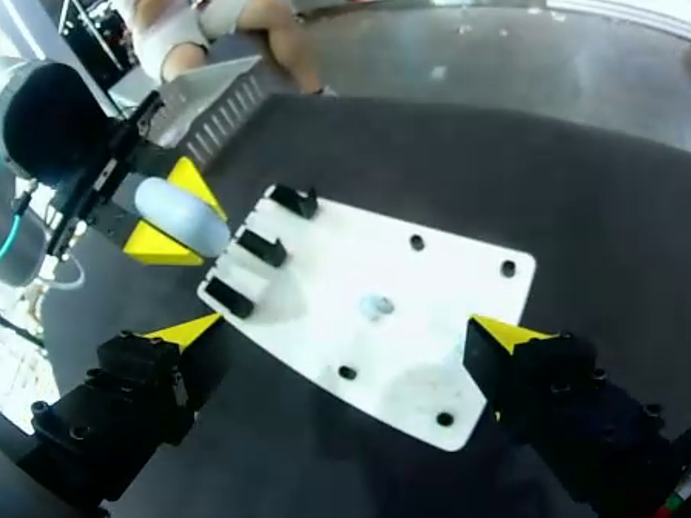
[request] How far is pixel [164, 327] from me, looking through this camera?
[reply] Roughly 34.0 cm.
[request] distance from camera to pixel [370, 56]?
[reply] Roughly 192.7 cm.
[request] Am I right that pixel [515, 315] is closer to the camera than pixel [400, 5], or not?
[reply] Yes.
[request] delta depth pixel [134, 307] vs pixel [199, 395]?
[reply] Roughly 29.2 cm.
